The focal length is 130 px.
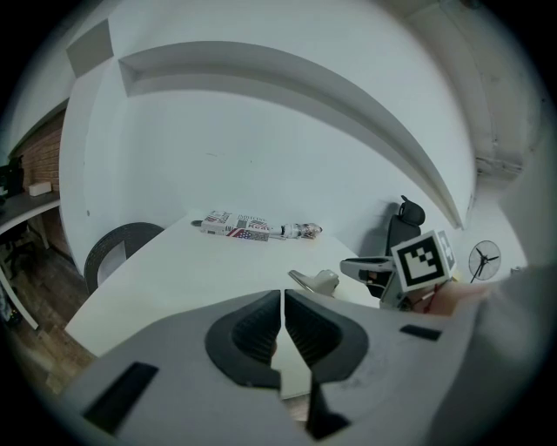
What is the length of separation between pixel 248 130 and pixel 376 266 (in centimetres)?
63.3

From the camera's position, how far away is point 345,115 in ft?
1.727

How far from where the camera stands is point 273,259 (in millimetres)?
401

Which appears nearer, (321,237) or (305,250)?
(305,250)

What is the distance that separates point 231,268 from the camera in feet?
1.022

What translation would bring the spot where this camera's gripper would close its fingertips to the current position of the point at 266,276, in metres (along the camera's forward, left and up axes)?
(0.209, 0.040, -0.083)

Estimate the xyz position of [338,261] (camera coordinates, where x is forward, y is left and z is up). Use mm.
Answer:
(475, -228, -151)

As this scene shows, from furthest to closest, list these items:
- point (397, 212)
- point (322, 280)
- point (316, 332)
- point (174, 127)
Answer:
point (397, 212)
point (174, 127)
point (322, 280)
point (316, 332)

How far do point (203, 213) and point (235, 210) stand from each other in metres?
0.157

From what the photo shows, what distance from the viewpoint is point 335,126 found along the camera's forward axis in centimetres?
54.2

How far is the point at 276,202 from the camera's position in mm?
624

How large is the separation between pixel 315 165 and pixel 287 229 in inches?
13.28

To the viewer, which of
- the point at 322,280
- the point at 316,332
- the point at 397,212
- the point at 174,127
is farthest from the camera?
the point at 397,212

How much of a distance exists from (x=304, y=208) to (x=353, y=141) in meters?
0.461

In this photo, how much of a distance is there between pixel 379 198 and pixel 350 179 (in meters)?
0.299

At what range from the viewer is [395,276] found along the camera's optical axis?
0.152 meters

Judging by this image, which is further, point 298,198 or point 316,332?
point 298,198

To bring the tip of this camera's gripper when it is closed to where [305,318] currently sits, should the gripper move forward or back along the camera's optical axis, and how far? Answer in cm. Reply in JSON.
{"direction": "back", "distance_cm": 3.4}

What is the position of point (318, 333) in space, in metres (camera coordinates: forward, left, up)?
(0.063, -0.023, -0.066)

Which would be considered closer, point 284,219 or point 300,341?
point 300,341

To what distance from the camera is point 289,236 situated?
1.872ft

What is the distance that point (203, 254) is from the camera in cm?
33.0

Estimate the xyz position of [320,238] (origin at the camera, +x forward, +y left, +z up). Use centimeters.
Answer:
(67.4, -21.8, -8.0)

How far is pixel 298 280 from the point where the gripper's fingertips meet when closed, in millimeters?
239

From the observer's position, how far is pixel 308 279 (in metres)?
0.334

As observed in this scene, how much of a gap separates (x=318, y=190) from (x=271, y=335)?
649mm

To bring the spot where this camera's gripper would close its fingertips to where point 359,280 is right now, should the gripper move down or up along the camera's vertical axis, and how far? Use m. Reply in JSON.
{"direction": "down", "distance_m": 0.051}
